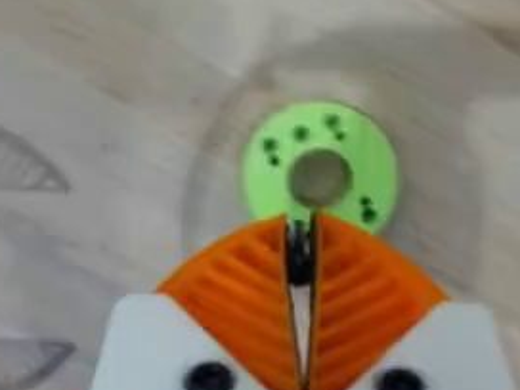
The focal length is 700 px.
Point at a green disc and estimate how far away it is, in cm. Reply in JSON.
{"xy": [320, 163], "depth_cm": 41.7}
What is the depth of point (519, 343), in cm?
43.4
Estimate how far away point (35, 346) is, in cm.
44.5
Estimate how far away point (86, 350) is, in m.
0.444
